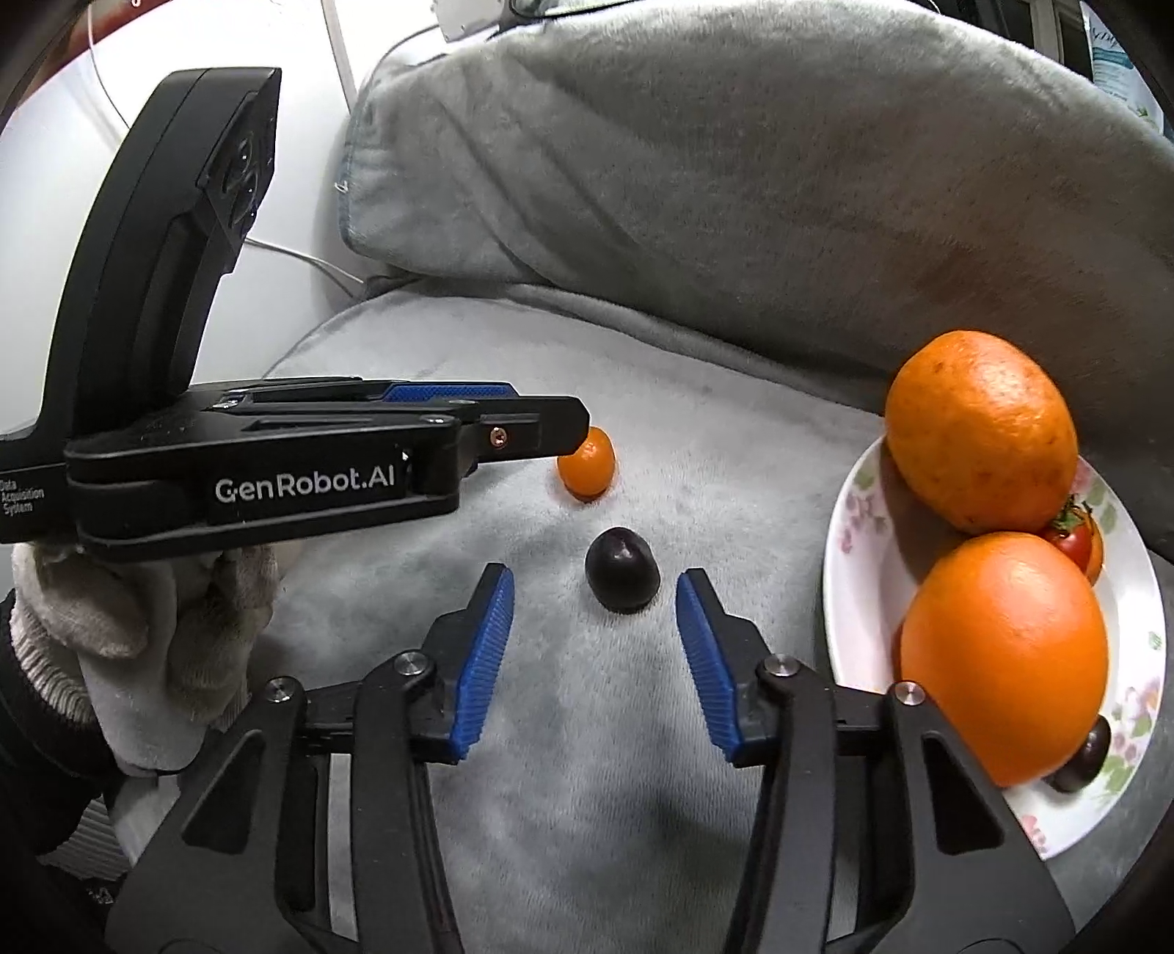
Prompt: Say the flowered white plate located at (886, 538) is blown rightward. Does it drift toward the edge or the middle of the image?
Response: the edge

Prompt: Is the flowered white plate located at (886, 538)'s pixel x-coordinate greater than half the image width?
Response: yes

